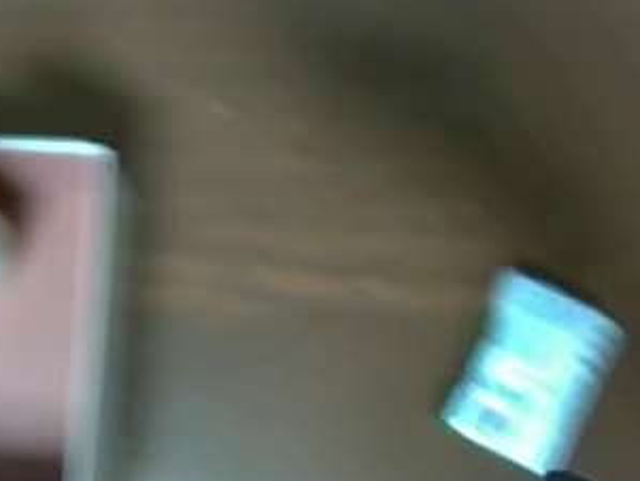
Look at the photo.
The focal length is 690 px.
The Euclidean distance from the surface at [566, 84] to the surface at [583, 147] measures 3.7 centimetres.
Looking through the camera, the surface at [294, 452] is about 36.3 centimetres away.
From where the picture was taken, the surface at [328, 475] is about 36.4 centimetres away.
The surface at [128, 256] lies at a distance from the surface at [328, 475] of about 15.8 centimetres.
Measured from the camera, the surface at [583, 147] is 41.2 centimetres away.
The distance from the camera to the surface at [566, 84] comes out to 41.7 centimetres.
The surface at [337, 267] lies at roughly 38.2 centimetres from the camera.
